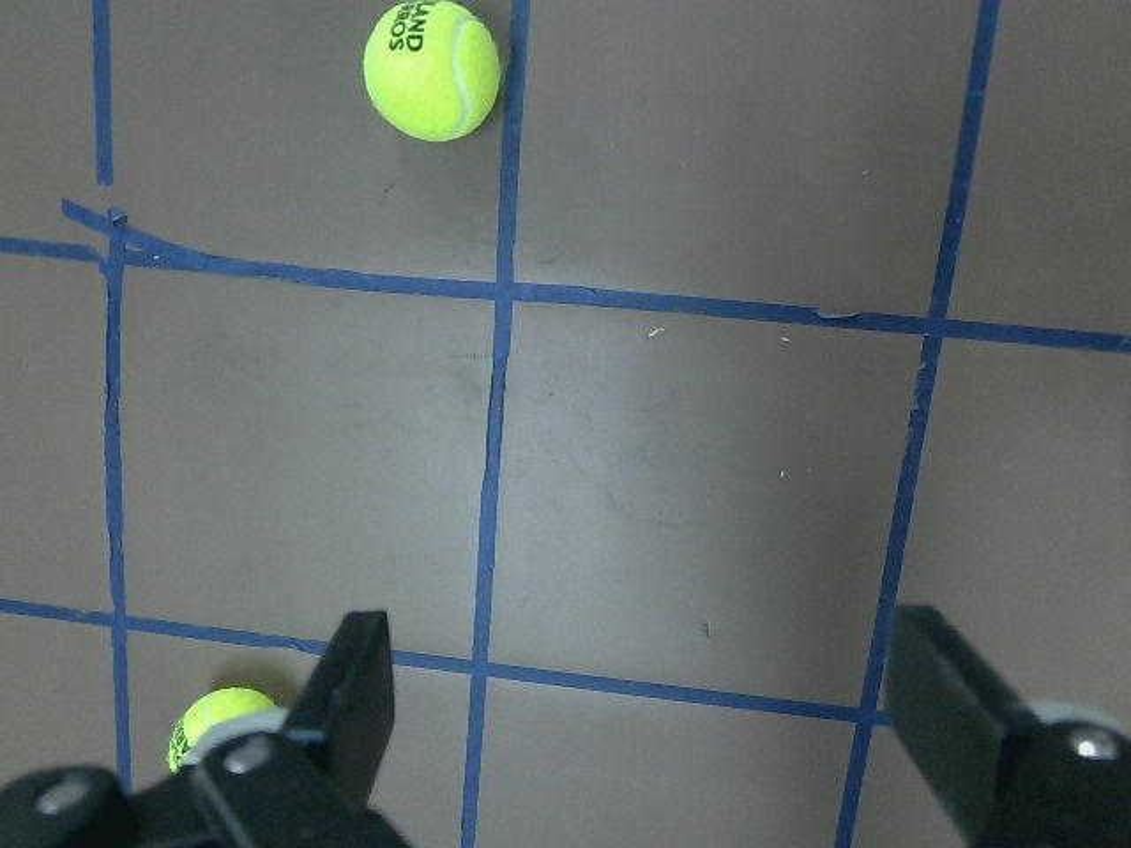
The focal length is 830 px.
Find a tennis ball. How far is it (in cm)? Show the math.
Pixel: (430, 62)
Opposite edges: (364, 70), (499, 70)
Span in pixels = 499 − 364 = 135 px
Actual span ≈ 6.4 cm
Distance = focal length × actual span / span in pixels = 830 × 6.4 / 135 = 39.3 cm
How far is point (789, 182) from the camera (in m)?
0.438
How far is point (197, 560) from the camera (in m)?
0.518
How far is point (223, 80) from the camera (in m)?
0.454
